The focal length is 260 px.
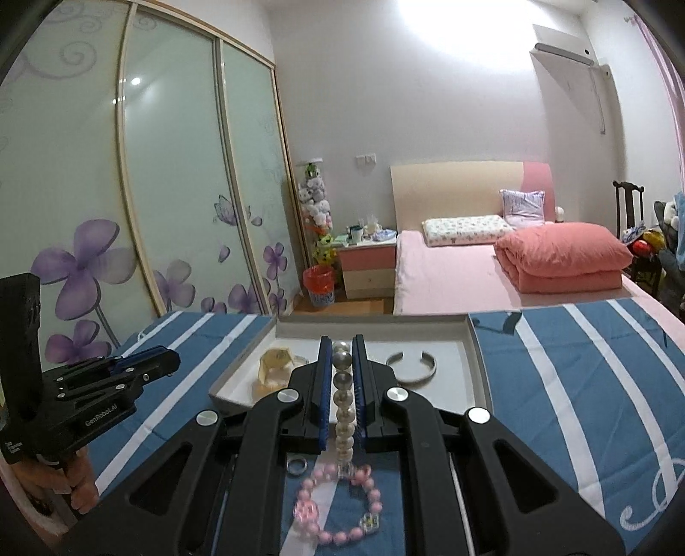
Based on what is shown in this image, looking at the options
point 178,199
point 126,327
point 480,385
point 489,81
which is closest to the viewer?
point 480,385

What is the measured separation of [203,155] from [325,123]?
47.72 inches

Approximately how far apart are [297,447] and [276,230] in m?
2.043

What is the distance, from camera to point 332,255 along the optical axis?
2.213 metres

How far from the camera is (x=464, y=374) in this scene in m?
0.293

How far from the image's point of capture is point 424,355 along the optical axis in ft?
1.102

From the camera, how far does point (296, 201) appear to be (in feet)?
7.459

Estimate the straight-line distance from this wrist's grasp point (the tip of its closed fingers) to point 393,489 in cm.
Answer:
16.4

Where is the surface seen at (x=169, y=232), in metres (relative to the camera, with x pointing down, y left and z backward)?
(-0.210, 0.799, -1.028)

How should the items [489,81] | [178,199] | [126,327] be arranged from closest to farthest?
[126,327]
[178,199]
[489,81]

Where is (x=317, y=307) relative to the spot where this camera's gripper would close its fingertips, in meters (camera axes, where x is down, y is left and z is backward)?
(0.210, 0.202, -2.026)

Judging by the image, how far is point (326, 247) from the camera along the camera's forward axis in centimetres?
219.0

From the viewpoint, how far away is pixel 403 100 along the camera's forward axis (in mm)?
1807

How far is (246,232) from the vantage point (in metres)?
1.596

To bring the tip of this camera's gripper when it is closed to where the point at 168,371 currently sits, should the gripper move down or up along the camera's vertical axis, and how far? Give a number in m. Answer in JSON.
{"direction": "down", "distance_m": 0.037}

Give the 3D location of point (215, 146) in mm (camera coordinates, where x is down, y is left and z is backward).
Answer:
(-789, 757, -1319)

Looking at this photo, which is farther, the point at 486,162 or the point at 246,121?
the point at 486,162

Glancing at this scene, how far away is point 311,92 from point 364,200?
1135 millimetres

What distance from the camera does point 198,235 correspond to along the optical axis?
122.3 cm

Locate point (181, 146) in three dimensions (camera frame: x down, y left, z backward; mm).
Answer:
(-670, 822, -1049)

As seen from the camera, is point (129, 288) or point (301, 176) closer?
point (129, 288)

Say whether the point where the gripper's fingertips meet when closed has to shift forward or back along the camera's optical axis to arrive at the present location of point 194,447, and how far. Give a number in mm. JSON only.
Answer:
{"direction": "back", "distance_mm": 79}

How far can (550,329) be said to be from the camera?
0.321m

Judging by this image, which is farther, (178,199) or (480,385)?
(178,199)

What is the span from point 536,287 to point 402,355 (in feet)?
3.224

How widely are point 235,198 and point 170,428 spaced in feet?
4.922

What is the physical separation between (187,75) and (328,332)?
159.7 centimetres
